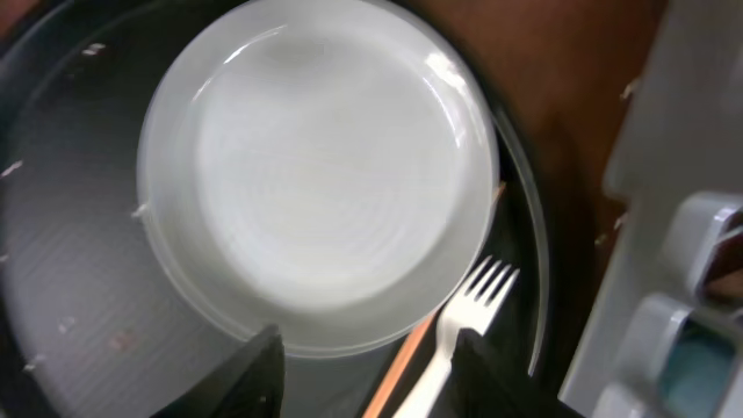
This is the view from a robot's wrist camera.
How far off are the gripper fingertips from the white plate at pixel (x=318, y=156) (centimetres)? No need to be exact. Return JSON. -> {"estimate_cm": 14}
